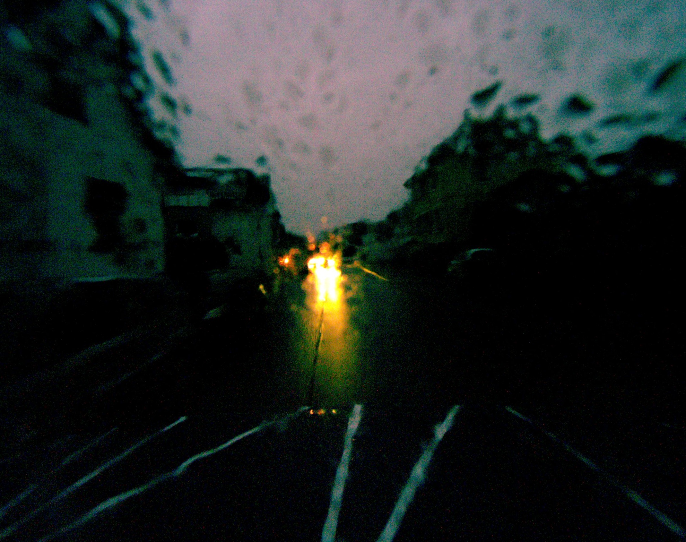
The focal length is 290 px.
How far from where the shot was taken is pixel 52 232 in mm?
5923

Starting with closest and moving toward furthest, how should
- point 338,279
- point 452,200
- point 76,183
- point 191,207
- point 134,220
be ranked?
1. point 76,183
2. point 134,220
3. point 452,200
4. point 338,279
5. point 191,207

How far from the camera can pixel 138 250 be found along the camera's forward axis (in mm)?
8496

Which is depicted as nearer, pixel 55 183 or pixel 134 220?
pixel 55 183

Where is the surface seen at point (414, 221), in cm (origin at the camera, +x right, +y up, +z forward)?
(668, 452, 2605)

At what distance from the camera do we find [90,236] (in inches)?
269

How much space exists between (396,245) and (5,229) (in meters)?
35.8

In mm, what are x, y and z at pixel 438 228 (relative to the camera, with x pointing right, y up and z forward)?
(6392, 2775, 18807)

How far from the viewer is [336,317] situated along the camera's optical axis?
826 centimetres

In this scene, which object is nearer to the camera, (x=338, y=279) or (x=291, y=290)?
(x=291, y=290)

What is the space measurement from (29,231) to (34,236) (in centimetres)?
11

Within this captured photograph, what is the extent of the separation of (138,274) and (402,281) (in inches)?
447

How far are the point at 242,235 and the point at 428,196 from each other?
16.2 meters

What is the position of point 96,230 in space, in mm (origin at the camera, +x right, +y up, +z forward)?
(-5843, 966, 7323)

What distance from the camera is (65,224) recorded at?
6.20 m

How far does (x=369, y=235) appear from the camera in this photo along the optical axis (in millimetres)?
68673

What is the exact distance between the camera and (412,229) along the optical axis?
27.3 m

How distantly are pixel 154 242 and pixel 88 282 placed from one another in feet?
8.92

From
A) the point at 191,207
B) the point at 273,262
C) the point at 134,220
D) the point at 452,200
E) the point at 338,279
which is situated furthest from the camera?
the point at 273,262

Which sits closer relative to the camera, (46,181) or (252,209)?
(46,181)

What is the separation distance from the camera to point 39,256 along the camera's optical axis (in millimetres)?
5603

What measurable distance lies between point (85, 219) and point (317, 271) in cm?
2678

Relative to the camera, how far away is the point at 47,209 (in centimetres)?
582
